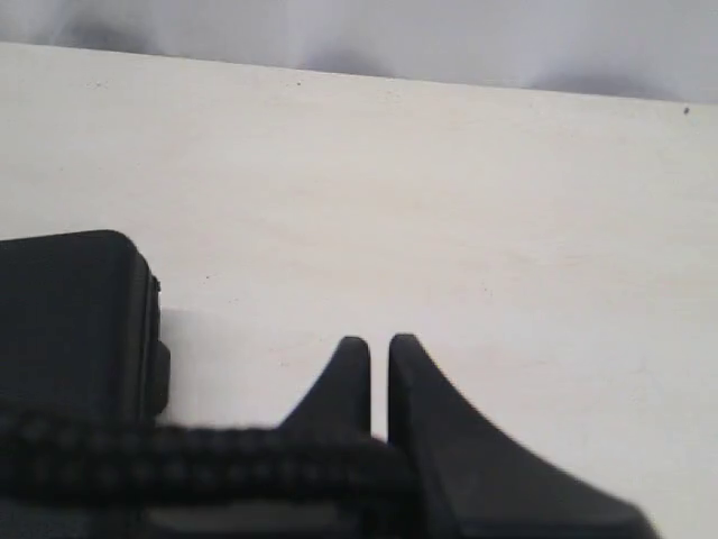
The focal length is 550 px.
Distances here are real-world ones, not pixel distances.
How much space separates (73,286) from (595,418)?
0.23 meters

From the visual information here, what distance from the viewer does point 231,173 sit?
34.6 cm

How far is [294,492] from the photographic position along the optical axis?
61 mm

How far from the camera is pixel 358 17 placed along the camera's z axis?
399 mm

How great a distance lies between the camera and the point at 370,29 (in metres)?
0.41

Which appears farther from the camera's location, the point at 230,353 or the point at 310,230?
the point at 310,230

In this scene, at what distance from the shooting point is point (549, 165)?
0.36 meters

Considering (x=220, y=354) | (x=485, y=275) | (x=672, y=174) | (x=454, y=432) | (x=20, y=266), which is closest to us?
(x=454, y=432)

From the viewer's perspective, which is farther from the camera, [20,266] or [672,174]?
[672,174]

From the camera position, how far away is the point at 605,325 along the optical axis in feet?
0.93

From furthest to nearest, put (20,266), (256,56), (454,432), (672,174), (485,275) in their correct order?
(256,56), (672,174), (485,275), (20,266), (454,432)

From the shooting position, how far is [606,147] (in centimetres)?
37.8

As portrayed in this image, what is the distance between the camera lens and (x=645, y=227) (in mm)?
330

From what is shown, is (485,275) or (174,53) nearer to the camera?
(485,275)

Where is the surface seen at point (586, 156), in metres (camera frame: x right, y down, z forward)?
(0.152, -0.061, 0.371)

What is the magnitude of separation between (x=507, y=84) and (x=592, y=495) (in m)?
0.41

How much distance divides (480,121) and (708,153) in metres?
0.15

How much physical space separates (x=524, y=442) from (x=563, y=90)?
0.29 meters

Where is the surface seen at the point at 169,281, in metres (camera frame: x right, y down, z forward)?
(-0.099, 0.017, 0.291)

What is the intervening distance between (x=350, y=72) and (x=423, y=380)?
1.234ft

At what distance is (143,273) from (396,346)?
0.14 m

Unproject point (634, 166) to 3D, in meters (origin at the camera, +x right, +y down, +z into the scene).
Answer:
(0.181, -0.054, 0.366)

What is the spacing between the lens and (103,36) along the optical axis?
43.3 cm
